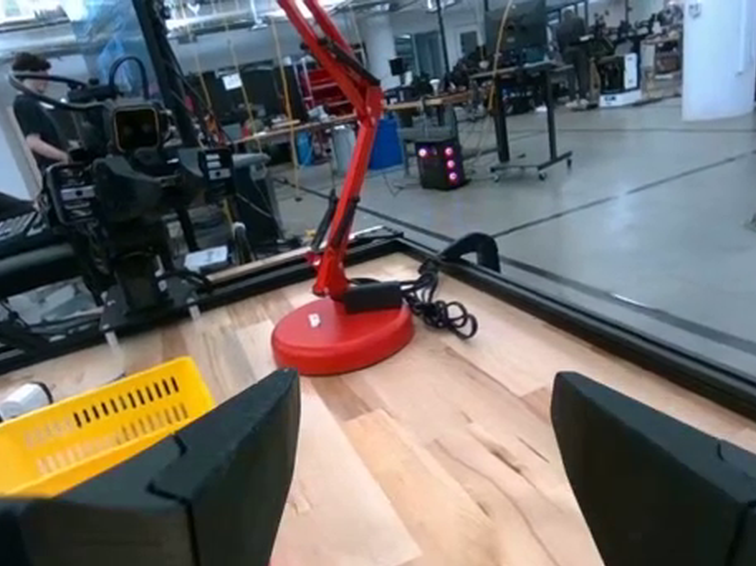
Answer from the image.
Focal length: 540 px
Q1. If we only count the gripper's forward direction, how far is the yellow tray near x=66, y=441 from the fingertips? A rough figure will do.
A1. around 26 cm

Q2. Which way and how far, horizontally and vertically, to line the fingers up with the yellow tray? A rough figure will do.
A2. 26 cm left / 20 cm down

